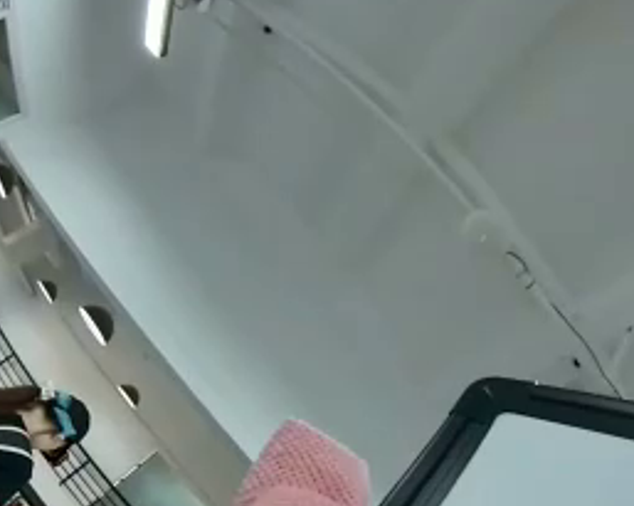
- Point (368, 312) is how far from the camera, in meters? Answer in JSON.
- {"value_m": 2.92}
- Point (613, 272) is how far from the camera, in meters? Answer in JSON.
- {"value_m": 1.66}
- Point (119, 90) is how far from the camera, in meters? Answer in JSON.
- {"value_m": 3.37}
